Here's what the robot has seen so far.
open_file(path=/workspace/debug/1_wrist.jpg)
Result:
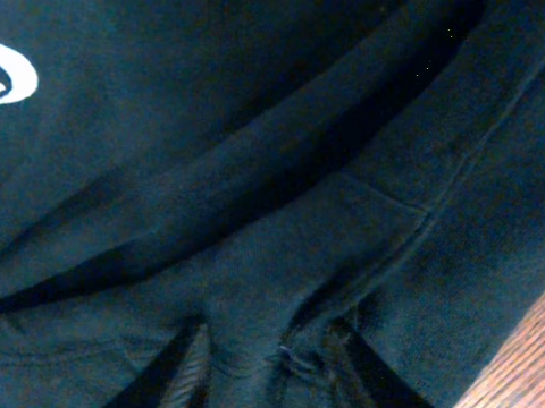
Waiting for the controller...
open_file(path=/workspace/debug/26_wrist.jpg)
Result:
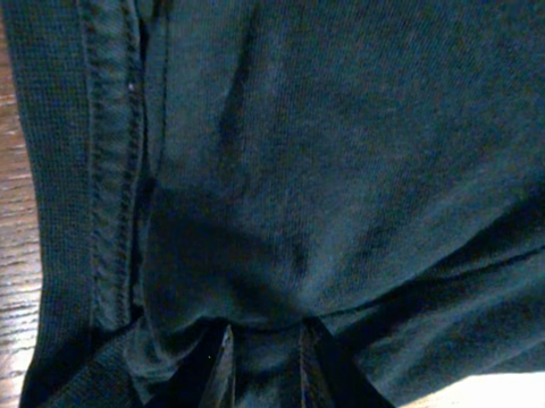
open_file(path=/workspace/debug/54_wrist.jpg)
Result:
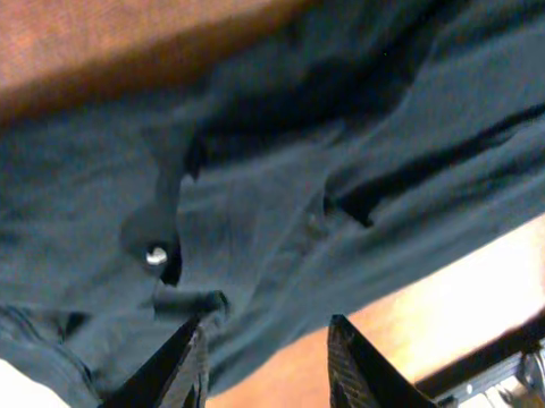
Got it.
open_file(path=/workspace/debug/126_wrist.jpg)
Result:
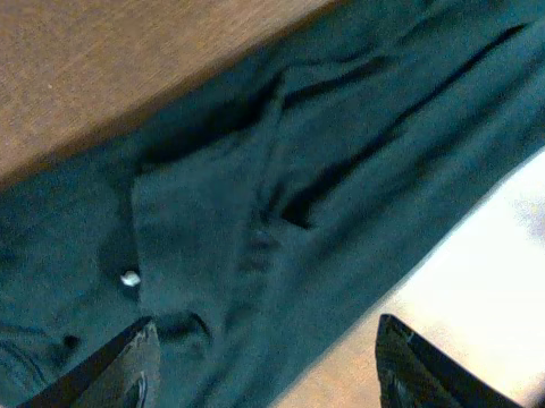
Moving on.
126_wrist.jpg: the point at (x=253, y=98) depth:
0.21 m.
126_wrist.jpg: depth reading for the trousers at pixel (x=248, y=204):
0.21 m.
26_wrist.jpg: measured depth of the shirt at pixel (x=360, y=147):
0.09 m.
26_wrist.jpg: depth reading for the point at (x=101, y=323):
0.09 m.
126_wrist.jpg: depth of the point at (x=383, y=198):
0.24 m.
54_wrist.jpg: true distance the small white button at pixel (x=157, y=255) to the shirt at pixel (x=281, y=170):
0.06 m.
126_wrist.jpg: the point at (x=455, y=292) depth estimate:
0.28 m.
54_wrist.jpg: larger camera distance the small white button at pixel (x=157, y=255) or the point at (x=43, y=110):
The small white button at pixel (x=157, y=255).
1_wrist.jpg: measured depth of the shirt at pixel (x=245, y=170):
0.10 m.
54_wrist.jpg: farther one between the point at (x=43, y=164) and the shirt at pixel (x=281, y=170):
The shirt at pixel (x=281, y=170).
